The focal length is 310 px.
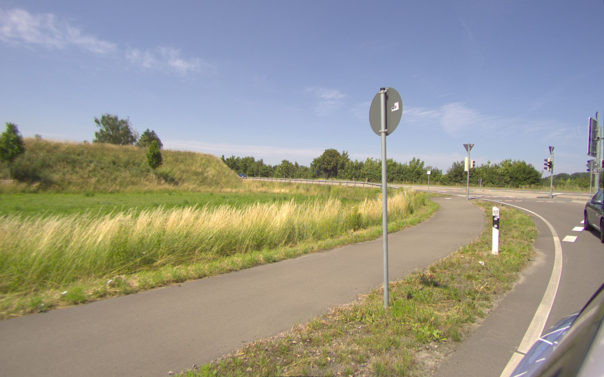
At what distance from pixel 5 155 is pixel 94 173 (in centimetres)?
928

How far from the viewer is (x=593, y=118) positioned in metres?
25.5

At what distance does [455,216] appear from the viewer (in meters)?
15.8

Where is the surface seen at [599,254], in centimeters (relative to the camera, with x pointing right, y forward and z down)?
(658, 682, 147)

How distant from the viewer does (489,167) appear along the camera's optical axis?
55.7 m

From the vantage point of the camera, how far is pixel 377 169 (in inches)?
2976

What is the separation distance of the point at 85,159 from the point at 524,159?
66222 millimetres

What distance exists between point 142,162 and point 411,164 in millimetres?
54439

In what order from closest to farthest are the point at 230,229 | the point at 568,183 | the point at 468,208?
1. the point at 230,229
2. the point at 468,208
3. the point at 568,183

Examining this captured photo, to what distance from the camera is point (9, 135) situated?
31119mm

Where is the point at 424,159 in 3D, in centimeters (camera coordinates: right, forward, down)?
(2790, 6889, -532)

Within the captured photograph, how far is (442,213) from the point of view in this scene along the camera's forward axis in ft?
56.6

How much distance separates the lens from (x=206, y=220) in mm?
7532

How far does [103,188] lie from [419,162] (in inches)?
2356

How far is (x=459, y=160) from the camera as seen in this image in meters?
60.5

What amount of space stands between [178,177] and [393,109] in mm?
49285

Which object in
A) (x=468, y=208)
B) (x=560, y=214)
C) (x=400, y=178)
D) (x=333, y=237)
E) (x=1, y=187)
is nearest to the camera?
(x=333, y=237)

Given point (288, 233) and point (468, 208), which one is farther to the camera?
point (468, 208)

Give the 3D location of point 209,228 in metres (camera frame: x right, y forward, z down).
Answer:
(-2.11, 7.43, 1.00)

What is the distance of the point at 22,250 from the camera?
5267 mm

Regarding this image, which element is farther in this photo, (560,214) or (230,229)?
(560,214)

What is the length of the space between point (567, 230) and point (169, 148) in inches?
2225

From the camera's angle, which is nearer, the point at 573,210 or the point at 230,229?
the point at 230,229
